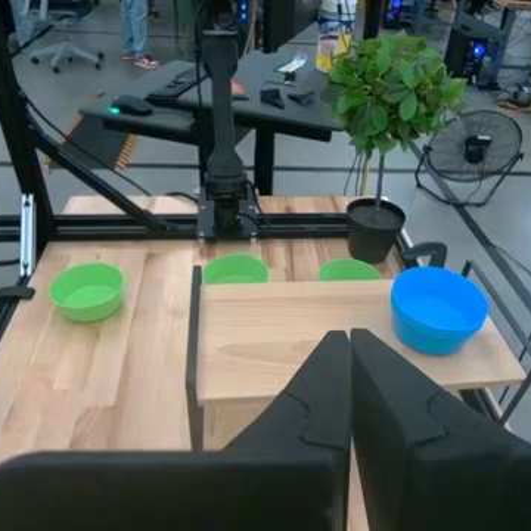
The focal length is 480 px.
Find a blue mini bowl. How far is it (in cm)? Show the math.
Location: (437, 301)
Endpoints: (393, 311), (487, 311)
Apparent size = 487 - 393 = 94 px
Actual size ≈ 11.7 cm
Depth = focal length * actual size / apparent size = 480 * 11.7 / 94 = 59.7 cm
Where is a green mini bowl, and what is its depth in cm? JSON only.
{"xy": [87, 286], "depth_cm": 83.3}
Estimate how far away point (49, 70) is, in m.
4.283
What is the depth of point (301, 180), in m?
3.033
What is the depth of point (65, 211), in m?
1.037
